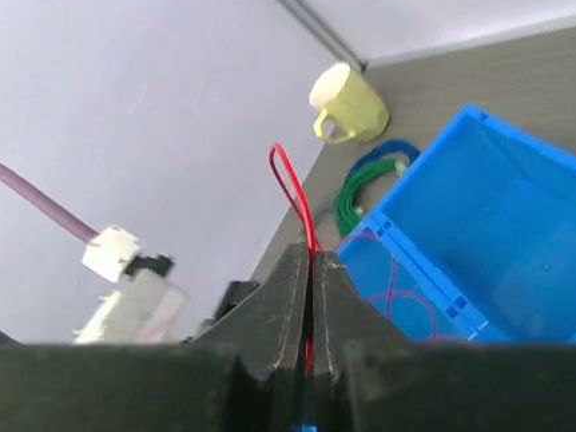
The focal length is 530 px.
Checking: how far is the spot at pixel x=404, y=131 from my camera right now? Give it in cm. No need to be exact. 77
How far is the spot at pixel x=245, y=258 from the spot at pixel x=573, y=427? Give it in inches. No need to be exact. 36
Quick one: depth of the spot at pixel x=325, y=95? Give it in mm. 777
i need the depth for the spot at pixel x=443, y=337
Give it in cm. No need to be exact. 53
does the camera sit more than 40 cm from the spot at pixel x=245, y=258 yes
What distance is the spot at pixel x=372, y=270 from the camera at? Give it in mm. 567
